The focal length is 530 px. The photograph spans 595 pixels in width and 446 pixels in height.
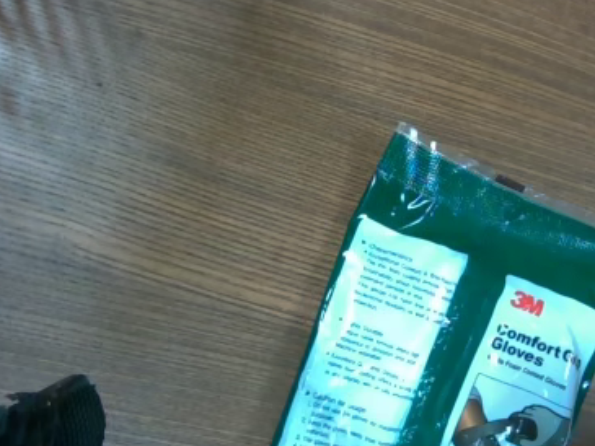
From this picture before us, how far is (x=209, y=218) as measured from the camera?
9.41 inches

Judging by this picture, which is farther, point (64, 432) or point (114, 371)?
point (114, 371)

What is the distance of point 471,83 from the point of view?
249 mm

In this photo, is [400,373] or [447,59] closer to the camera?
[400,373]

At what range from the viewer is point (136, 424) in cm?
23.3

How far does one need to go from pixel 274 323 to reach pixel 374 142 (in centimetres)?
9.4

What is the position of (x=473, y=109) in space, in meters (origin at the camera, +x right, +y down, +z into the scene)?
(0.086, -0.055, 0.248)

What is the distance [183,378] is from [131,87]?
12.7cm

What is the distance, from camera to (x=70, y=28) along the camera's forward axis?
0.240 meters

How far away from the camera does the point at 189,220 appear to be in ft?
0.783

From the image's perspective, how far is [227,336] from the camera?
0.777 ft

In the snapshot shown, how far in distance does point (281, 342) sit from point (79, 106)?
0.133 metres

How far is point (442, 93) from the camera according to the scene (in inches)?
9.75

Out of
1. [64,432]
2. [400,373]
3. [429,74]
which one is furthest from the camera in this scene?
[429,74]

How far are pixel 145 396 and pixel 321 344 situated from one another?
0.077m

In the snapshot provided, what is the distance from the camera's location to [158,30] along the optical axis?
24.2 centimetres

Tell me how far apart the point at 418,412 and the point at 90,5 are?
8.93 inches

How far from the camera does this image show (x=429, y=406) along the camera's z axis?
0.745 feet

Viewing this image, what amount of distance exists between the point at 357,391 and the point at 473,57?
0.547ft

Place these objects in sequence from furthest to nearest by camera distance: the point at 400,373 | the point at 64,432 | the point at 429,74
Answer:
the point at 429,74, the point at 400,373, the point at 64,432

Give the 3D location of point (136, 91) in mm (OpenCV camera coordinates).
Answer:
(-68, -57, 240)

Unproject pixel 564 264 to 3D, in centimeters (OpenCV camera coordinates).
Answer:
(12.5, 2.0, 23.2)
